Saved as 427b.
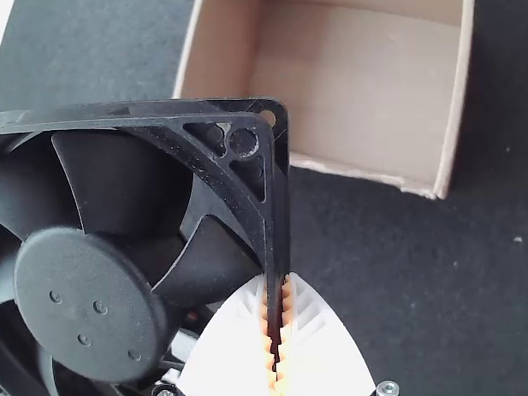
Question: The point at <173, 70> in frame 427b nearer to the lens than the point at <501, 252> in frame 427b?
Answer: nope

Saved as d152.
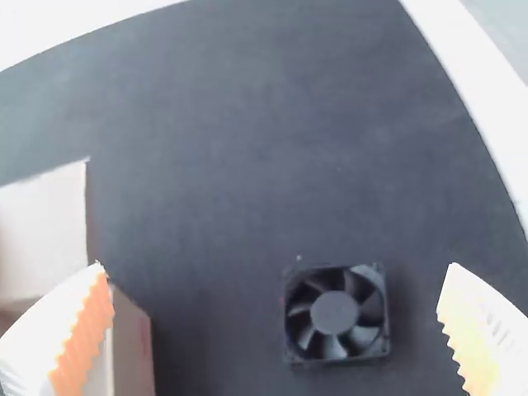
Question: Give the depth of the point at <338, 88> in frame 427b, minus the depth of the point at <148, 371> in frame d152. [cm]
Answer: -6.7 centimeters

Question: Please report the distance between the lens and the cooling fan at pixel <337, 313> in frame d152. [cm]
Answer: roughly 38.9 centimeters

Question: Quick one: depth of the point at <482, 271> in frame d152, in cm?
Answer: roughly 41.0 centimeters

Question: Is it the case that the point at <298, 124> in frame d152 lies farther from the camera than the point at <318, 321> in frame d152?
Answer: yep

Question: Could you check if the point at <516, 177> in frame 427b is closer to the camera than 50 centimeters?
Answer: yep

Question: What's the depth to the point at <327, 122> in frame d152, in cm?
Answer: roughly 56.6 centimeters

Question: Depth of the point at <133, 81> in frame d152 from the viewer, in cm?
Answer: roughly 70.9 centimeters

